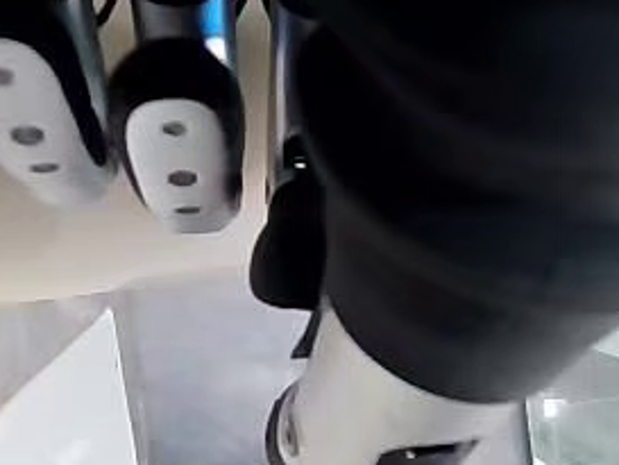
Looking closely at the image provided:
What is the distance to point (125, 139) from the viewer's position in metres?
0.095

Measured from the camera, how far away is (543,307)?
0.067 meters

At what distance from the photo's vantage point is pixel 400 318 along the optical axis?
0.074 metres

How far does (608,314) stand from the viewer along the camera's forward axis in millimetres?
68

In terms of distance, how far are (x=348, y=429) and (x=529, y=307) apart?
41mm

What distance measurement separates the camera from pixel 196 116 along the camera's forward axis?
9.1cm

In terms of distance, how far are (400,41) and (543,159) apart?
0.048 feet

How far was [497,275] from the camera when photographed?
65 mm

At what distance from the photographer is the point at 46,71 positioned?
0.089 meters

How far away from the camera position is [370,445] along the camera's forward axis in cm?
9.8

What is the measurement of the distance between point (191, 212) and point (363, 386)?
4.3 centimetres

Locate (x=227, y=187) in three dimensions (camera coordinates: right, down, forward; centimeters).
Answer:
(-1.3, -0.7, 10.9)

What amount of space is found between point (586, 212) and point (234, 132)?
2.03 inches

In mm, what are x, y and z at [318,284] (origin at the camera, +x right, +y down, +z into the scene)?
(1, 8, 109)

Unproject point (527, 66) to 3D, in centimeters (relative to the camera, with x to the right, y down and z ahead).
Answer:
(1.5, -1.2, 5.0)

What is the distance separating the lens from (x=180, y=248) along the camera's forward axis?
160mm
